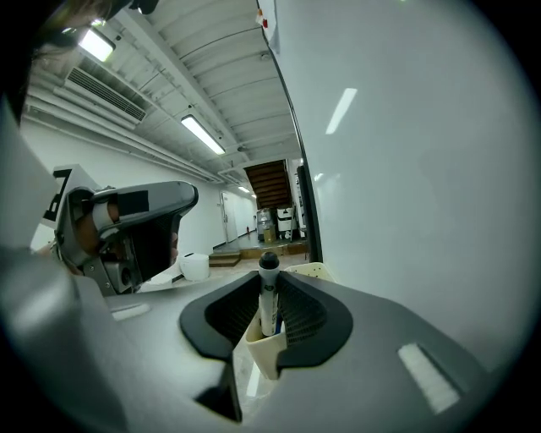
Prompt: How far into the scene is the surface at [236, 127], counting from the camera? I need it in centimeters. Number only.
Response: 206.8

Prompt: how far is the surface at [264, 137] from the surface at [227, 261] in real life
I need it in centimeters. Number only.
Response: 295.2

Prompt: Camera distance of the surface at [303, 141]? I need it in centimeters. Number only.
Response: 18.5

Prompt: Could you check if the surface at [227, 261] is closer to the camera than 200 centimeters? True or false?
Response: False.

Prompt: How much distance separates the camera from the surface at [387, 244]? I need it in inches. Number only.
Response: 2.4

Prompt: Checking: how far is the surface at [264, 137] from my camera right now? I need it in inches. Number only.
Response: 87.6

